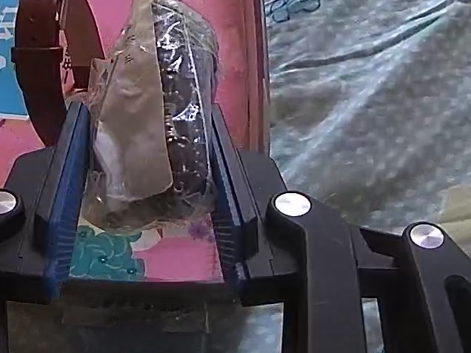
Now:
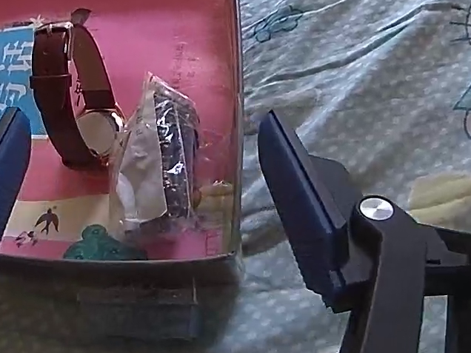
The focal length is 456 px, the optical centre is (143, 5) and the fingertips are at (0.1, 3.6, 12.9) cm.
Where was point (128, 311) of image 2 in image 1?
[125, 337]
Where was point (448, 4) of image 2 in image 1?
out of view
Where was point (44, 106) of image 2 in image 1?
[26, 82]
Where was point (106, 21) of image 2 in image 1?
out of view
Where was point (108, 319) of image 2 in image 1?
[100, 343]
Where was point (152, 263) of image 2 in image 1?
[155, 282]
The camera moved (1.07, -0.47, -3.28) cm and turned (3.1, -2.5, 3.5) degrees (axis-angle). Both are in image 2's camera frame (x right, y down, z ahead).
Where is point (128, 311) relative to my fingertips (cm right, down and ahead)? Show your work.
In image 1: (125, 337)
Lens distortion: too large to triangulate
Estimated depth ≈ 13.6 cm
Right of the camera ≈ -0.5 cm
Down from the camera ≈ 11.0 cm
From the fingertips = (right, down, depth) - fingertips = (-0.5, 11.0, 13.6) - (0.1, 3.6, 12.9) = (-0.6, 7.4, 0.7) cm
If I closed now, would that point be between the fingertips? no
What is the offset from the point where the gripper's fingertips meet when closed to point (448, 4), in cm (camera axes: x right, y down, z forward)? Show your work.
In image 1: out of view, so can't triangulate
Estimated depth ≈ 21.0 cm
Right of the camera ≈ 16.8 cm
Down from the camera ≈ 0.0 cm
From the fingertips = (right, down, depth) - fingertips = (16.8, 0.0, 21.0) - (0.1, 3.6, 12.9) = (16.7, -3.6, 8.1) cm
If I closed now, would that point be between the fingertips? no
